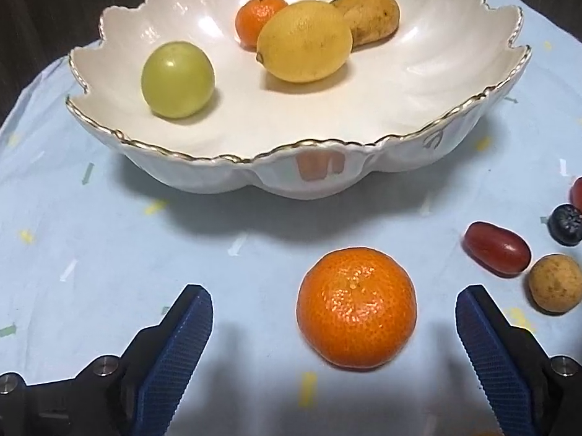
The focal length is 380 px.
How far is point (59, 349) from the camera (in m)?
0.133
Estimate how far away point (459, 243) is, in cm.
17.5
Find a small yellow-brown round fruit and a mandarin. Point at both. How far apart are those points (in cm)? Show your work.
Small yellow-brown round fruit: pixel (556, 281), depth ≈ 13.8 cm
Mandarin: pixel (356, 303), depth ≈ 12.4 cm
Offset in the image plane ≈ 8.6 cm
Depth offset = 13.8 - 12.4 = 1.4 cm
Total distance = √(offset in the image plane² + depth offset²) = √(8.6² + 1.4²) = 8.7 cm
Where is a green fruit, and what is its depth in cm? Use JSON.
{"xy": [178, 74], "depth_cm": 20.3}
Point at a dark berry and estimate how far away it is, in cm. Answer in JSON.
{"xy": [566, 225], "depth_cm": 16.6}
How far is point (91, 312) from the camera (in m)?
0.148
